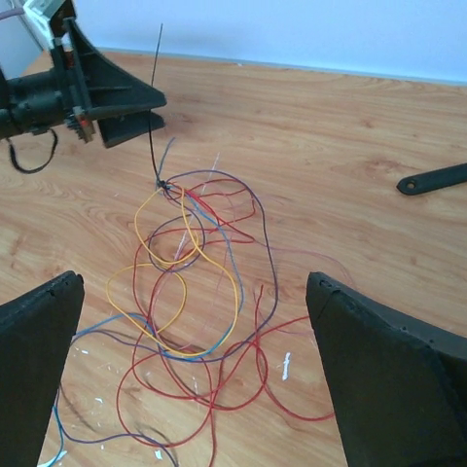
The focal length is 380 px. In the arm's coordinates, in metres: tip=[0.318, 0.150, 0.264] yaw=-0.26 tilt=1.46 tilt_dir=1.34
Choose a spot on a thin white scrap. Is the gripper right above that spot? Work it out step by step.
Thin white scrap: pixel (286, 364)
Spot straight below the gripper: (261, 396)
Gap right in the image ≈ 0.027 m
Gap up in the image ≈ 0.027 m
Image right, in the arm's axes = (cos(yaw), sin(yaw)) = (cos(-0.26), sin(-0.26)) = (0.966, -0.257)
Image up, in the arm's axes = (-sin(yaw), cos(yaw)) = (0.257, 0.966)
Move = gap right × image right + gap up × image up = 0.027 × (0.966, -0.257) + 0.027 × (0.257, 0.966) = (0.033, 0.019) m
Goal = tip + move = (0.318, 0.150) + (0.033, 0.019) = (0.351, 0.169) m
Distance to move = √(0.033² + 0.019²) = 0.038 m
Lined up (within 0.02 m)? 0.038 ≥ 0.02, so no
